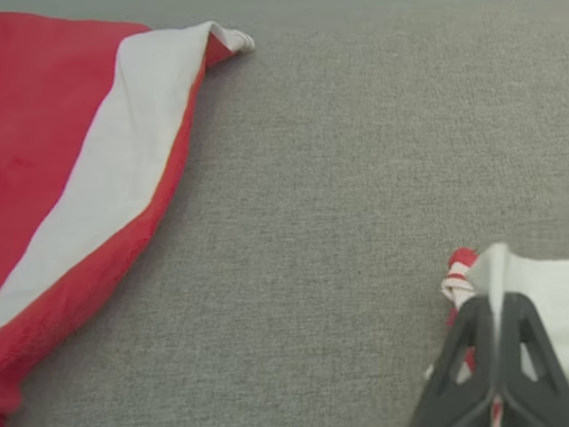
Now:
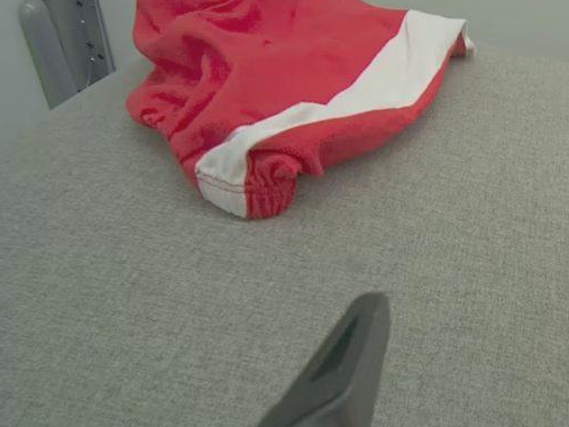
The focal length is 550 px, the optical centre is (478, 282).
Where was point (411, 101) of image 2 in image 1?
[143, 204]
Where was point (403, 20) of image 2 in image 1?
[116, 61]
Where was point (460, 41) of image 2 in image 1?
[215, 51]
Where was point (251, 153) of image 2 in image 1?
out of view
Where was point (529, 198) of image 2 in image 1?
[329, 308]
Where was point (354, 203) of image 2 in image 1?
[91, 405]
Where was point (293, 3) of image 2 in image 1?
out of view
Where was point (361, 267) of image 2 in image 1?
out of view
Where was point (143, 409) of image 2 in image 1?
out of view
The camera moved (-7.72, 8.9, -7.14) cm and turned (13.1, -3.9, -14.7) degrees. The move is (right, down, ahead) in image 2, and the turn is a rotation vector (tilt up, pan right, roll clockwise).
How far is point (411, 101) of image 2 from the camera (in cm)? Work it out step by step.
Match in image 1: (143, 204)
Lens distortion: small
Corrected for the turn = (143, 204) rotated by (-13.1, 3.9, 14.7) degrees = (212, 256)
Disparity in x = 212 − 411 = -199 px
Pixels from centre = 212 − 478 = -266 px
Depth = (focal length × move right − pixels from centre × move ahead) ÷ disparity = (550 × (-7.72) − (-266) × (-7.14)) ÷ (-199) = (-4246 − 1899.24) ÷ (-199) = -6145.24 ÷ (-199) = 30.9 cm
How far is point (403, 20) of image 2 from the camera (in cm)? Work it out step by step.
Match in image 1: (116, 61)
Lens distortion: too large to triangulate
Depth ≈ 35.1 cm
